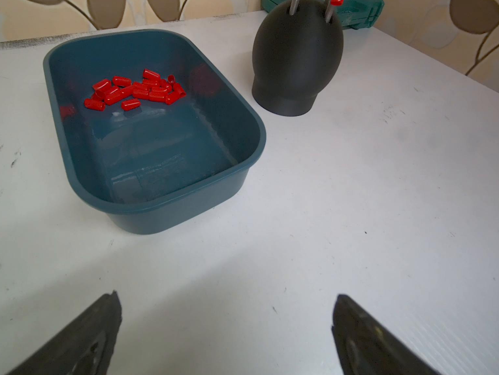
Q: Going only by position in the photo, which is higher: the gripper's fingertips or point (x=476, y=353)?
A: the gripper's fingertips
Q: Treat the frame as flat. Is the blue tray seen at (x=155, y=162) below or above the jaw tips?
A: above
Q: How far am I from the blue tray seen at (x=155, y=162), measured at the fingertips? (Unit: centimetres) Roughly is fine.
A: 19
